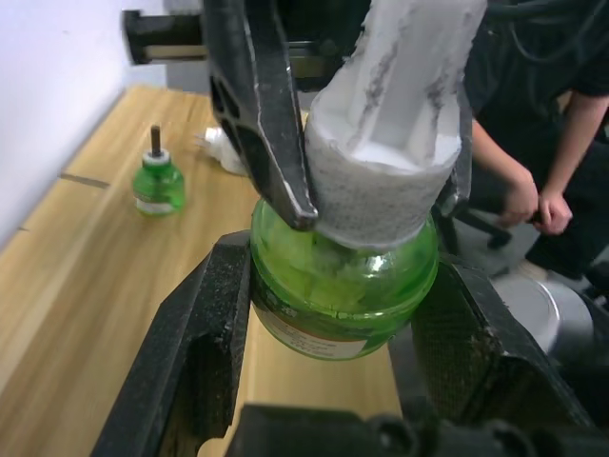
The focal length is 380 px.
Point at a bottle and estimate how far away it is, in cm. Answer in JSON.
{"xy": [333, 300], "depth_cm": 6.9}
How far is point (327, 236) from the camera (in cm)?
6.5
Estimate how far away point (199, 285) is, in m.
0.07
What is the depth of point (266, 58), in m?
0.07
